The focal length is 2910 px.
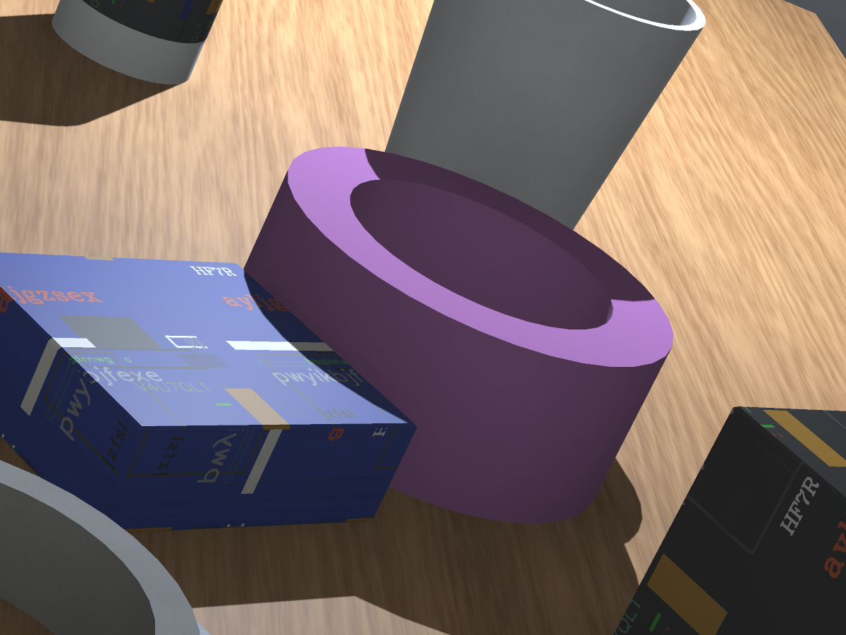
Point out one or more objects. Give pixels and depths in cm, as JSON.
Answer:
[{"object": "box", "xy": [185, 397], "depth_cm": 65.6}]

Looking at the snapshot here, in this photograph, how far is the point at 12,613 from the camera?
59.9 cm

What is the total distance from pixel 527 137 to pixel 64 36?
17.8 cm

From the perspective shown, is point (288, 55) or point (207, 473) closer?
point (207, 473)

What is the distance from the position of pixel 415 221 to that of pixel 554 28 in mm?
68

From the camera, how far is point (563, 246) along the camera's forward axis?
799 mm

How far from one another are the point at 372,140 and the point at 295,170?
0.21m

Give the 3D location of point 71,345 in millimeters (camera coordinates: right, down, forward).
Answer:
(-79, 6, 655)

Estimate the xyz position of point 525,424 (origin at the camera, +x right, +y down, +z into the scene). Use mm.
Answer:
(26, 27, 728)

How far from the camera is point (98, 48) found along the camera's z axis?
0.92 metres

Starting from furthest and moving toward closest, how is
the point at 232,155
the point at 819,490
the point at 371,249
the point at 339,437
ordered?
1. the point at 232,155
2. the point at 371,249
3. the point at 339,437
4. the point at 819,490

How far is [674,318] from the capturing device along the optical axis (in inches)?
36.92

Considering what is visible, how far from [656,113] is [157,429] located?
541 millimetres

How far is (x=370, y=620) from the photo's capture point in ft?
2.17

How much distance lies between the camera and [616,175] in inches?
41.36

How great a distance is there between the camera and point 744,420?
0.65 m

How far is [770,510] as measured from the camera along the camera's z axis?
2.124 ft

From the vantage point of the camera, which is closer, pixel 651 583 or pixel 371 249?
pixel 651 583
